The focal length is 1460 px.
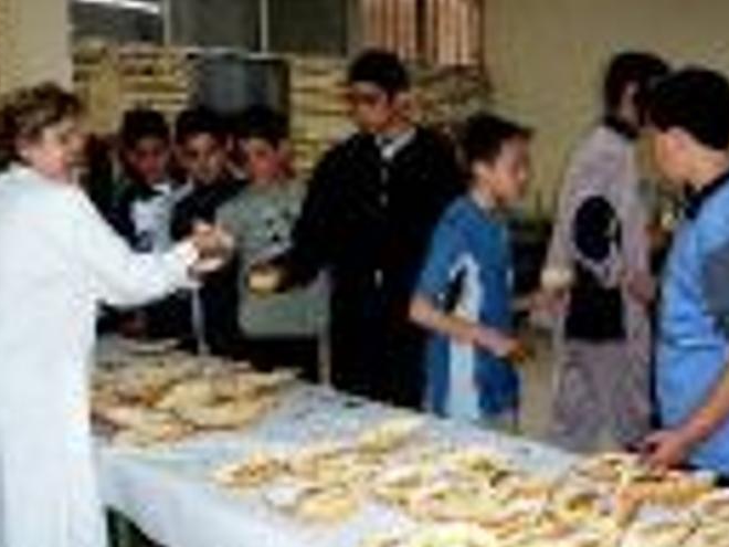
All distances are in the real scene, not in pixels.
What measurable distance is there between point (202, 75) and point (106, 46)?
1072mm

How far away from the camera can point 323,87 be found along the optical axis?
386 inches

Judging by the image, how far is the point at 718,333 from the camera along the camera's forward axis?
311 cm

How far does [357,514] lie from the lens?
2.95 meters

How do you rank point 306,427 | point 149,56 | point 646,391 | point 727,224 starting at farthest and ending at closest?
point 149,56
point 646,391
point 306,427
point 727,224

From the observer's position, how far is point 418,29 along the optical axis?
35.6ft

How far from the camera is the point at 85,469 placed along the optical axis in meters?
3.53

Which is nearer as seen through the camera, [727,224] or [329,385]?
[727,224]

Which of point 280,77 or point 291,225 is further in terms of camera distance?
point 280,77

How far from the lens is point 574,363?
5008mm

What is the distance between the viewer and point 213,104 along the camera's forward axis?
9.21 m

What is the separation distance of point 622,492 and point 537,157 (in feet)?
27.7

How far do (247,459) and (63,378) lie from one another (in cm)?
52

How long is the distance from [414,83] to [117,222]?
4839 millimetres

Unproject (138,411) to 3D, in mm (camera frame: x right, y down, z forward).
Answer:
(-603, 368, 3904)

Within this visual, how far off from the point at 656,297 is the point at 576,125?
7462 millimetres

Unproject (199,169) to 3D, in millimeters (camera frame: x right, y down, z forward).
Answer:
(-615, -387, 5449)

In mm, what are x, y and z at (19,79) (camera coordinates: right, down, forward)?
(-1653, -931, 7013)

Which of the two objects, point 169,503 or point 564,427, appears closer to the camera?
point 169,503

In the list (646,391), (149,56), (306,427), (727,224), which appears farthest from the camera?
(149,56)

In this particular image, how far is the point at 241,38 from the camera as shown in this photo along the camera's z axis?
9700 millimetres

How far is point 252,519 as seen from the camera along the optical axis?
2935 mm

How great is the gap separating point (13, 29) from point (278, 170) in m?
2.38
